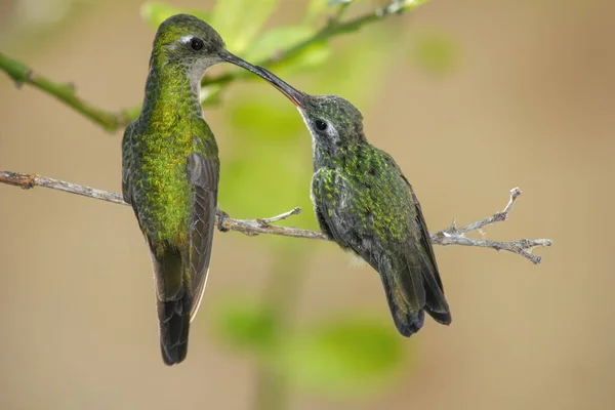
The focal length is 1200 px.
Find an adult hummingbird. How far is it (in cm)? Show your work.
Location: (174, 171)
Endpoints: (171, 362), (180, 14)
Apparent span = √((180 - 171)² + (362 - 14)²) = 348 px
True span ≈ 8.9 cm
Depth = focal length · true span / apparent span = 1200 · 8.9 / 348 = 30.7 cm
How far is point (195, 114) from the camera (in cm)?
31.4
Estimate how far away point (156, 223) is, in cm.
30.6
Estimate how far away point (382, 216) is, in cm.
32.1
